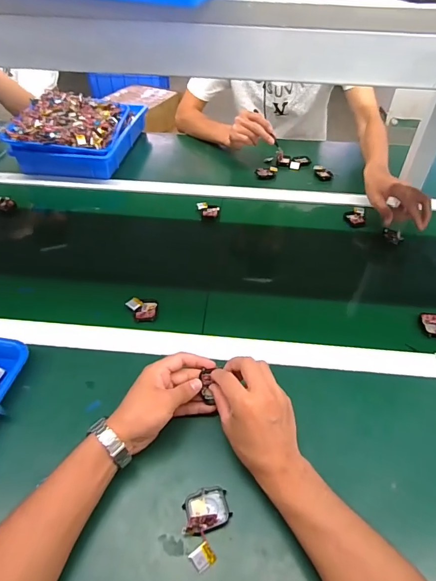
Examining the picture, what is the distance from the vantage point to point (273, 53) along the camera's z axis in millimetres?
307

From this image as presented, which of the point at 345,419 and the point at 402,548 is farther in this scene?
the point at 345,419

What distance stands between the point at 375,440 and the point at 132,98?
8.125ft

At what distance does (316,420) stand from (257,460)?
0.136 metres

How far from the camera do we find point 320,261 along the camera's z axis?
1.244m

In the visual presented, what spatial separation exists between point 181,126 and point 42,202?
0.437 meters

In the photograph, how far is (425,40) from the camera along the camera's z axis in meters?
0.282

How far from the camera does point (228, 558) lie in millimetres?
381

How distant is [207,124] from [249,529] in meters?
0.940

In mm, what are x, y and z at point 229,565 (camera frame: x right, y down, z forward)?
(12, 273, 377)

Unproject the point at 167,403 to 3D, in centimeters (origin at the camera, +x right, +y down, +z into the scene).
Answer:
(-5.7, 12.7, 42.5)

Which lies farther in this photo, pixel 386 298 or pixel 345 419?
pixel 386 298

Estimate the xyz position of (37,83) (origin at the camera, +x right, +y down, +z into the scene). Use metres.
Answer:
(-0.505, -0.579, 1.037)

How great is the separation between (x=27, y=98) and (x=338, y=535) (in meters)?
1.120

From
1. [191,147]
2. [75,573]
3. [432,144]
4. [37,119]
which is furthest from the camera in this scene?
[191,147]

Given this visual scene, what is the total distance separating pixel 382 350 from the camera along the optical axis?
57.6 cm

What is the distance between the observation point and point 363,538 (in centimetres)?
34.2

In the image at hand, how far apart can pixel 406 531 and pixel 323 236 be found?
93.9 cm

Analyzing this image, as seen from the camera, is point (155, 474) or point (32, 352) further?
point (32, 352)

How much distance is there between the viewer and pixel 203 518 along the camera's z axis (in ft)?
1.285

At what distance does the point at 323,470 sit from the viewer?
451 millimetres

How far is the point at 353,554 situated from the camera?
0.332 meters

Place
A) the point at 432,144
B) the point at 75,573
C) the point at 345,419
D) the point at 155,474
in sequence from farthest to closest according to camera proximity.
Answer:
1. the point at 432,144
2. the point at 345,419
3. the point at 155,474
4. the point at 75,573
